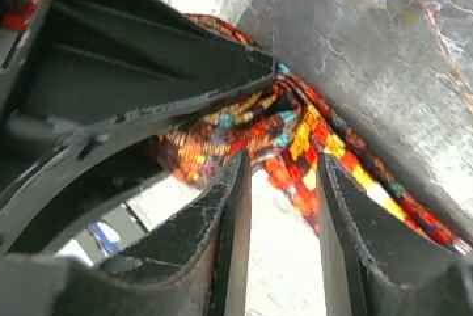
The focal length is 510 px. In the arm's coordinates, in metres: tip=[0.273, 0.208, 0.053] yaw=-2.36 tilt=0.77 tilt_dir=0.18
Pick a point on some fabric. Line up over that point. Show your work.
Fabric: at (286, 125)
Spot straight below the gripper: (363, 108)
Offset right in the picture ≈ -0.023 m
Offset up in the picture ≈ -0.009 m
Picture right, in the arm's axes = (cos(yaw), sin(yaw)) = (cos(-2.36), sin(-2.36)) = (-0.710, -0.704)
Picture up, in the arm's axes = (-sin(yaw), cos(yaw)) = (0.704, -0.710)
Move = offset right × picture right + offset up × picture up = -0.023 × (-0.710, -0.704) + (-0.009) × (0.704, -0.710) = (0.010, 0.023) m
New position = tip + move = (0.273, 0.208) + (0.010, 0.023) = (0.283, 0.231) m
Distance to move = √(0.010² + 0.023²) = 0.025 m
Already lined up (within 0.02 m)? 0.025 ≥ 0.02, so no
